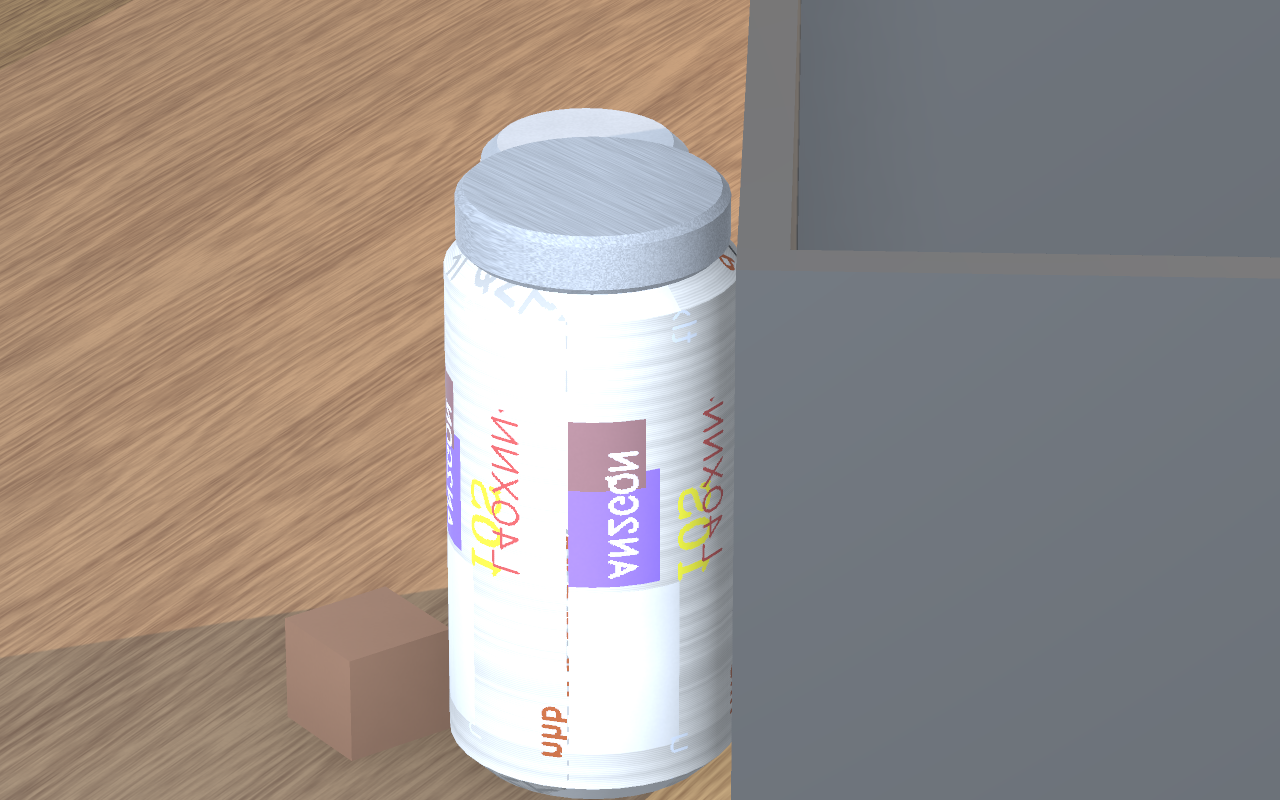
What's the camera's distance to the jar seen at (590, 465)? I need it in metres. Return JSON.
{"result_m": 1.38}
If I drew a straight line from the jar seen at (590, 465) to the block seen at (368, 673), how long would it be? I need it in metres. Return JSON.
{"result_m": 0.10}
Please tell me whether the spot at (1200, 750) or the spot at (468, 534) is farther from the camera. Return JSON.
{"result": "spot at (468, 534)"}
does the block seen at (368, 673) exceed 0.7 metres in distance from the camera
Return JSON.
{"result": true}
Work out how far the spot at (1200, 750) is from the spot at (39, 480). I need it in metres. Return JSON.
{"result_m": 0.48}
